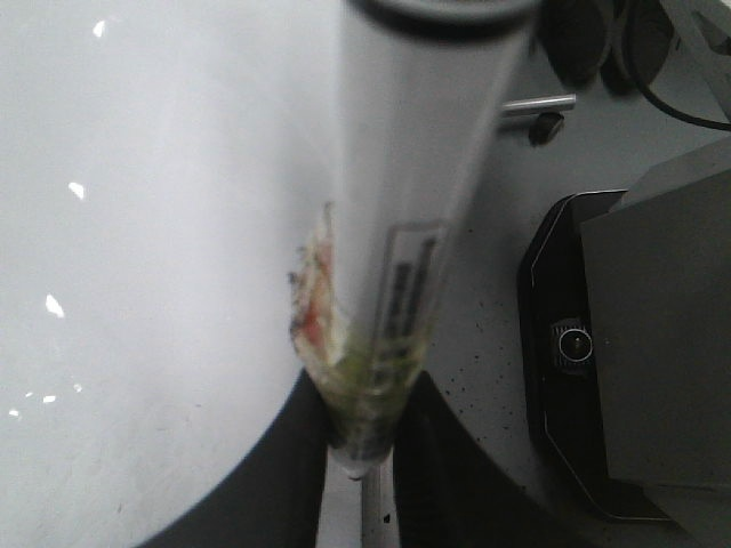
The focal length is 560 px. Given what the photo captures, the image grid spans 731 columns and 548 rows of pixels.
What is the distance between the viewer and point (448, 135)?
8.5 centimetres

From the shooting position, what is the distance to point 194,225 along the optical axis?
8.53 inches

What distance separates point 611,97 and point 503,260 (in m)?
0.39

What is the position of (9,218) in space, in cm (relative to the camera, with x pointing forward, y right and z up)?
(18.1, -11.3, 1.0)

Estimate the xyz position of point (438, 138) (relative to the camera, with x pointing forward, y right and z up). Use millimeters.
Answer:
(84, 11, 17)

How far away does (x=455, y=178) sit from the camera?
0.09m

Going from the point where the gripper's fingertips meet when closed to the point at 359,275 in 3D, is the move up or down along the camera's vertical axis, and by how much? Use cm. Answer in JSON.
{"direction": "up", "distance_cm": 2.9}

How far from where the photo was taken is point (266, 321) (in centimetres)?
22.7

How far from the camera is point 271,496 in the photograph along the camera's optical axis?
2.74 inches

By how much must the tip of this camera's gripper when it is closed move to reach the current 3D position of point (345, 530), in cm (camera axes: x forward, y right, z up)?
(11.4, -0.8, -8.0)

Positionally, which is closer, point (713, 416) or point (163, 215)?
point (163, 215)

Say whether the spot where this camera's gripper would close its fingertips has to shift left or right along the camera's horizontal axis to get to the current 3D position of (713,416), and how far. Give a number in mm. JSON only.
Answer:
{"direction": "right", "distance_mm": 368}

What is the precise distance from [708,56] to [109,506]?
1.516 feet

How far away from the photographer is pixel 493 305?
1.06 m

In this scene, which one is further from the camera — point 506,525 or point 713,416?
point 713,416

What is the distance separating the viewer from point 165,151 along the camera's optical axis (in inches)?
8.49

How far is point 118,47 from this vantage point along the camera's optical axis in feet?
0.70

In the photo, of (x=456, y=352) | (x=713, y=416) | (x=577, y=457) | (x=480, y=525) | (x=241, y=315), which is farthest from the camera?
(x=456, y=352)

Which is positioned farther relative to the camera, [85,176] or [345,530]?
[345,530]

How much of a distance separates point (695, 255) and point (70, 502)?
65.1cm

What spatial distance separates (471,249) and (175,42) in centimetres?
91.0

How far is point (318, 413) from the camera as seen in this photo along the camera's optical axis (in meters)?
0.09

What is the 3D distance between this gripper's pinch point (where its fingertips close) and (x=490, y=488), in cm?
4.5

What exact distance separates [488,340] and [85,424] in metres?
0.92

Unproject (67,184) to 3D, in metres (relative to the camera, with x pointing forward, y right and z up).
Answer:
(0.193, -0.101, 0.023)

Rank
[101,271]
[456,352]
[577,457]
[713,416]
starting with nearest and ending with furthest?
[101,271] → [713,416] → [577,457] → [456,352]
